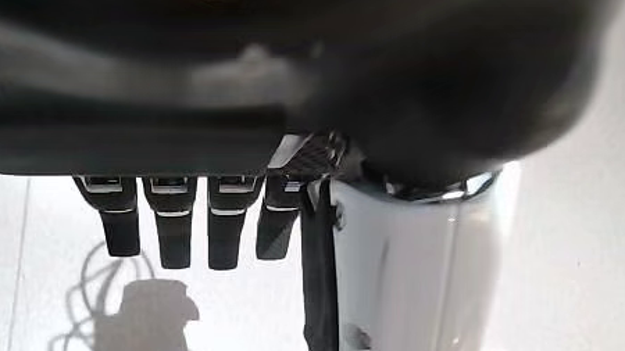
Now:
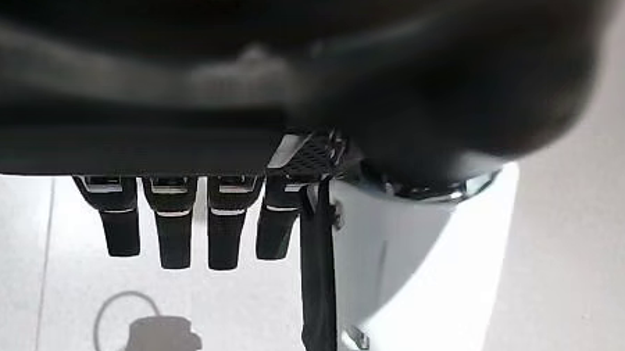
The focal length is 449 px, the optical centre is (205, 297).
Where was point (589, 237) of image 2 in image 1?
[597, 180]
